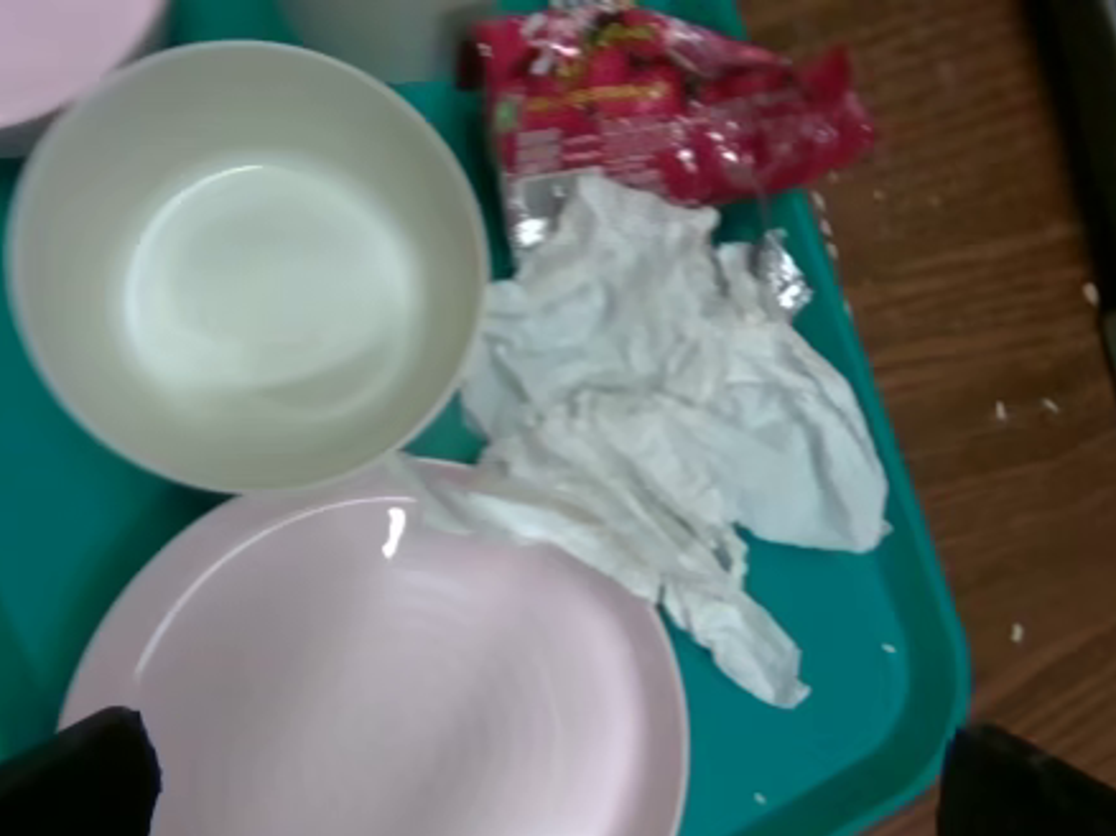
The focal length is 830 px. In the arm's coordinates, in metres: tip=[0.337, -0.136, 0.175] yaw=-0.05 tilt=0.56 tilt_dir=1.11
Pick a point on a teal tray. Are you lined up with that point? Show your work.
Teal tray: at (24, 521)
Going straight down, the gripper lands at: (413, 595)
Offset right in the image ≈ -0.115 m
Offset up in the image ≈ 0.022 m
Image right, in the arm's axes = (cos(yaw), sin(yaw)) = (cos(-0.05), sin(-0.05)) = (0.999, -0.050)
Image up, in the arm's axes = (-sin(yaw), cos(yaw)) = (0.050, 0.999)
Move = offset right * image right + offset up * image up = -0.115 * (0.999, -0.050) + 0.022 * (0.050, 0.999) = (-0.114, 0.028) m
Goal = tip + move = (0.337, -0.136) + (-0.114, 0.028) = (0.223, -0.108) m
Length of the move = sqrt((-0.114)^2 + 0.028^2) = 0.117 m
Lined up (within 0.02 m)? 0.117 >= 0.02, so no
